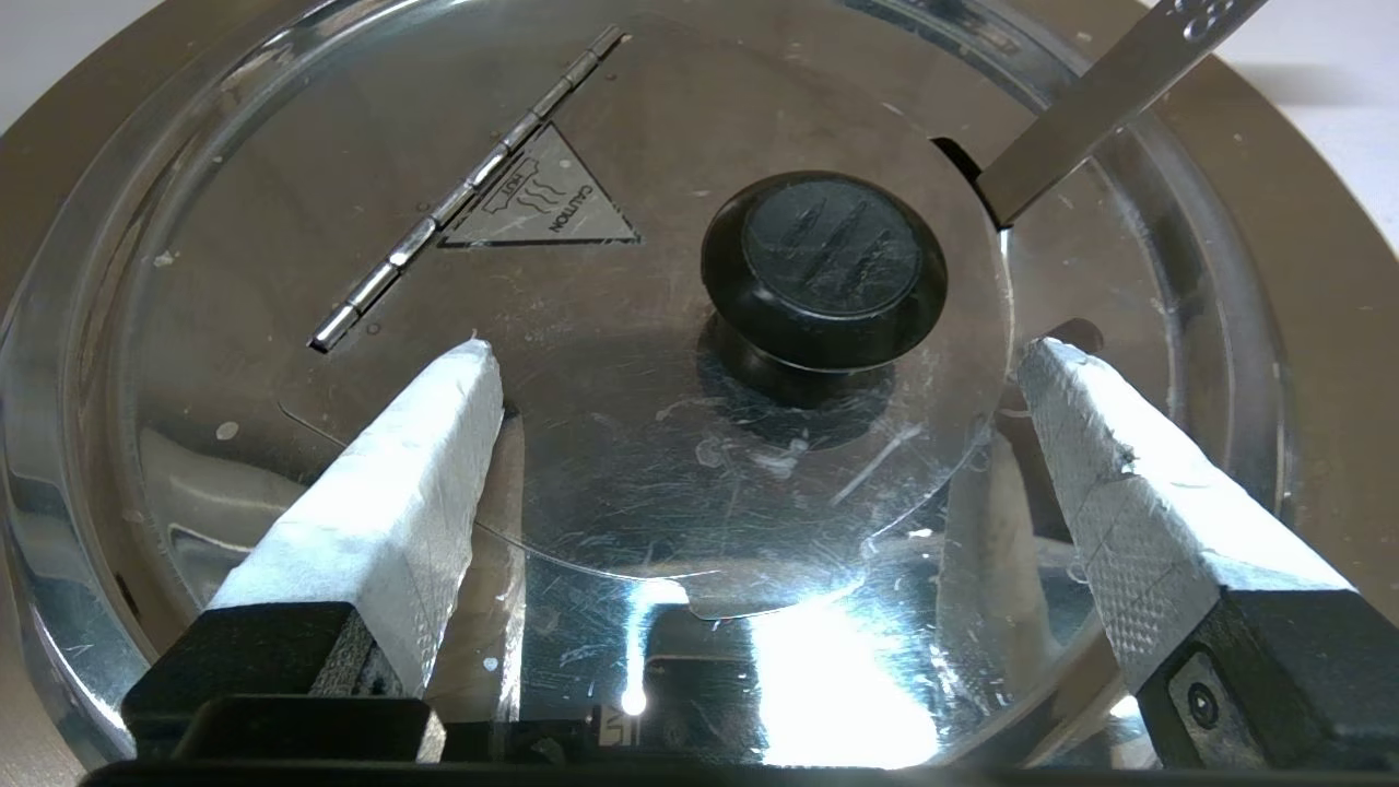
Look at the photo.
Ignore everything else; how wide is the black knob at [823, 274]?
approximately 4.3 cm
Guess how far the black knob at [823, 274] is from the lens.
approximately 12.1 cm
